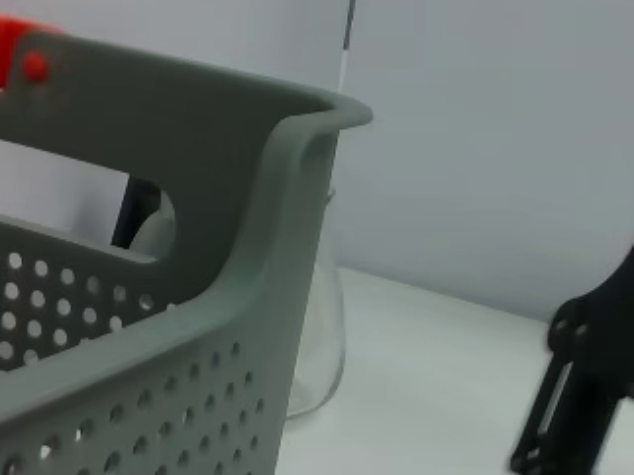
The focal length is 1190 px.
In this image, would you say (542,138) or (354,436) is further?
(542,138)

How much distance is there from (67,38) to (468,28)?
542 mm

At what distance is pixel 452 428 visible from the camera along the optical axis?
2.081 feet

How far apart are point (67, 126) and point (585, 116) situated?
55.2 centimetres

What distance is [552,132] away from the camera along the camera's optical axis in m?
0.86

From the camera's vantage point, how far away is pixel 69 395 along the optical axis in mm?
197

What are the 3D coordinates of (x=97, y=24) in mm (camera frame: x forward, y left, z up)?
(645, 115, 112)

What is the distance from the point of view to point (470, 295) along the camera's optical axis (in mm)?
911

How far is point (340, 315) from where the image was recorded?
2.151 feet

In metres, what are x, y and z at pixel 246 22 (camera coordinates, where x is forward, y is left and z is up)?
(0.806, 0.047, 0.143)

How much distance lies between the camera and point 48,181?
2.067ft

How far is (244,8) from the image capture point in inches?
31.46

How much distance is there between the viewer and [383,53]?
899mm

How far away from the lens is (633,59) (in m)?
0.84

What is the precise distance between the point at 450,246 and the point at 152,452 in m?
0.68

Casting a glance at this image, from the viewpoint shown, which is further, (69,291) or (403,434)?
(403,434)

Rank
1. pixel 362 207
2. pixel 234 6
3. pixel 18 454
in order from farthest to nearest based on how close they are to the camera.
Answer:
pixel 362 207, pixel 234 6, pixel 18 454

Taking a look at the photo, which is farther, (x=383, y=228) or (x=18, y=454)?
(x=383, y=228)

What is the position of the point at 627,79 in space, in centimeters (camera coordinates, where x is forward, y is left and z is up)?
(83.9, -21.8, 11.1)

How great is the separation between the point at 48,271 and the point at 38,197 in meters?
0.24

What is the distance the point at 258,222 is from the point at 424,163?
65.3 cm

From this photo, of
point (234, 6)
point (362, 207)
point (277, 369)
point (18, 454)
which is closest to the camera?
point (18, 454)

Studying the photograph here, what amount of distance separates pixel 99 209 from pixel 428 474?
242 mm
